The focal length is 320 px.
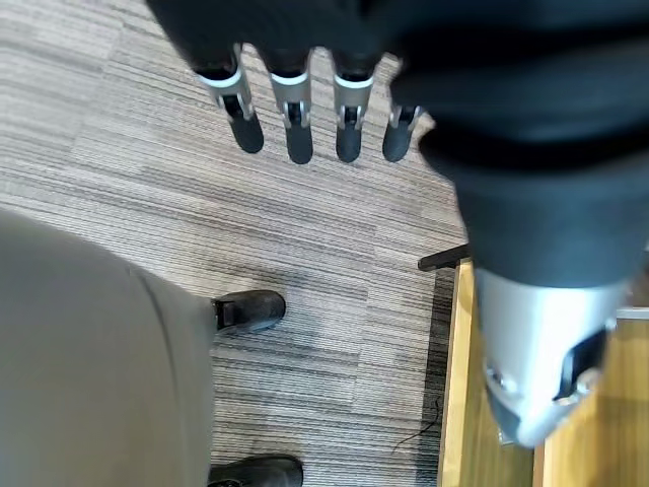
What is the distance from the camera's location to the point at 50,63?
1.737 ft

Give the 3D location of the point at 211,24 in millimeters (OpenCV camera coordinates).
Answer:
(-26, -51, 68)

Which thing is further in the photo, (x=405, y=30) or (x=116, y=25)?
(x=116, y=25)

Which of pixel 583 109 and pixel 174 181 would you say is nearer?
pixel 583 109

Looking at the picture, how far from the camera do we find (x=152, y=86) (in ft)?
1.876

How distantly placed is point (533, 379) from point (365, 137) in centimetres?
67.9

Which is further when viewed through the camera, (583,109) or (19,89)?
(19,89)

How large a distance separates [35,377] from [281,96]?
5.42 inches

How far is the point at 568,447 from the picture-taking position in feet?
1.172

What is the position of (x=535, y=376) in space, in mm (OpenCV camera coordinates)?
(65, 37, 101)

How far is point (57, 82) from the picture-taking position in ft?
1.734

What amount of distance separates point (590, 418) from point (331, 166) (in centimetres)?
57.3

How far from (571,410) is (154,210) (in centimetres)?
60.0

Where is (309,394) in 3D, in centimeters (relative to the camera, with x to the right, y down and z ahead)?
(-3.9, 24.1, 57.2)

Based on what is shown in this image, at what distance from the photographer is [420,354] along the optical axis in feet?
2.131

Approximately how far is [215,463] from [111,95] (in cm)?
64.6

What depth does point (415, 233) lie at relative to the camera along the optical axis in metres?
0.699

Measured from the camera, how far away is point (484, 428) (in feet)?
1.762

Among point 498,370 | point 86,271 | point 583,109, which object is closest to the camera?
point 583,109

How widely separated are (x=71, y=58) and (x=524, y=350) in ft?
2.531

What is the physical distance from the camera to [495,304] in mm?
91

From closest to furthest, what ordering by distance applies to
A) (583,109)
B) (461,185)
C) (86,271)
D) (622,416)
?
(583,109) → (461,185) → (86,271) → (622,416)

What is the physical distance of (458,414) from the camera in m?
0.531
